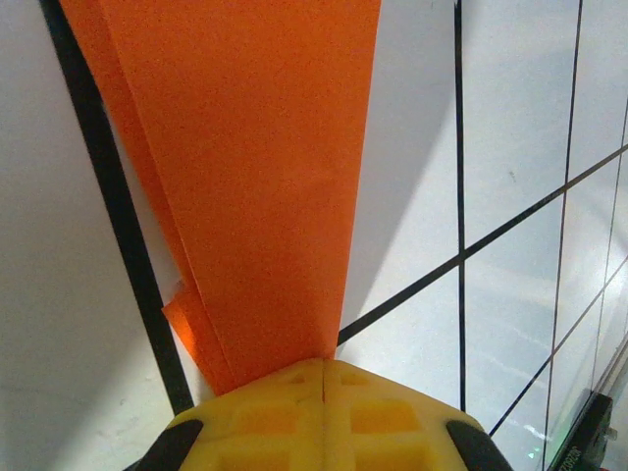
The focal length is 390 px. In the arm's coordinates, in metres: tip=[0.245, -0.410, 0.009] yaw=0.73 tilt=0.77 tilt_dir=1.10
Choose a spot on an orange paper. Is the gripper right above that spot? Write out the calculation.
Orange paper: pixel (236, 100)
Where the gripper would land: (312, 375)
Error right in the image ≈ -0.020 m
Error up in the image ≈ 0.063 m
Image right, in the arm's axes = (cos(yaw), sin(yaw)) = (cos(0.73), sin(0.73)) = (0.745, 0.667)
Image up, in the arm's axes = (-sin(yaw), cos(yaw)) = (-0.667, 0.745)
Move = error right * image right + error up * image up = -0.020 * (0.745, 0.667) + 0.063 * (-0.667, 0.745) = (-0.057, 0.034) m
New position = tip + move = (0.245, -0.410) + (-0.057, 0.034) = (0.188, -0.376) m
Length of the move = sqrt((-0.057)^2 + 0.034^2) = 0.066 m
Lined up (within 0.02 m)? 0.066 >= 0.02, so no
